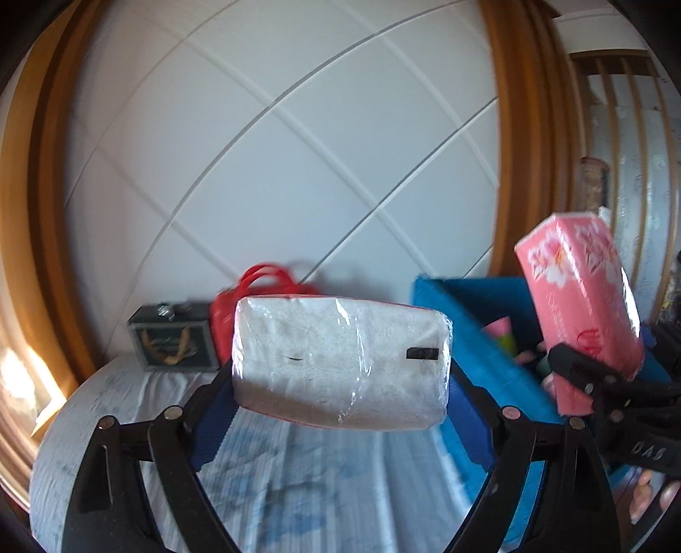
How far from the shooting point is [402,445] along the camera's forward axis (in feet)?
1.536

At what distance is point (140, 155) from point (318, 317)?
2.728 ft

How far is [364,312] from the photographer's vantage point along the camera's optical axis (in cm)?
9.7

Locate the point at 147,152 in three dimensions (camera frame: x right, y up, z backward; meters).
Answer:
(-0.566, 0.392, -0.539)

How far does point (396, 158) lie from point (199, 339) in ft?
2.364

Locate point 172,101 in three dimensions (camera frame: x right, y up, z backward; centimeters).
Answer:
(-49.1, 54.0, -50.2)

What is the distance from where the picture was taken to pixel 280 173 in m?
0.633

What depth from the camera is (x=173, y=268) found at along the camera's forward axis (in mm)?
664

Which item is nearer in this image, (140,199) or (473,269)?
(140,199)

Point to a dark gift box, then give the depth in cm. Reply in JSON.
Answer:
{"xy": [171, 344], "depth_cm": 59.4}

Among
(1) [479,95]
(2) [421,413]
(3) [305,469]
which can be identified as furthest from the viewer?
(1) [479,95]

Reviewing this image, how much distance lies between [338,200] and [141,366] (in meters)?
0.824

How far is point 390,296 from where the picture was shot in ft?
2.560

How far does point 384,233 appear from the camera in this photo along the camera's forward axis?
715 millimetres

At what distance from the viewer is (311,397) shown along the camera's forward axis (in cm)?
9.2

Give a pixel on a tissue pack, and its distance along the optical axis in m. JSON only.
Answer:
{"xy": [341, 361], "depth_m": 0.094}

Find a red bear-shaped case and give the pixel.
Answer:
(263,289)

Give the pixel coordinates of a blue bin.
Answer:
[472,322]

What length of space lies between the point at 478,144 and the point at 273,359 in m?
0.833

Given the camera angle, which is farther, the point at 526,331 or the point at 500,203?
the point at 500,203

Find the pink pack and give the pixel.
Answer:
(583, 311)

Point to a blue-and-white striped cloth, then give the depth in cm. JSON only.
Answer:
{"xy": [299, 488], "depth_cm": 37.7}

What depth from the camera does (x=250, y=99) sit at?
21.55 inches
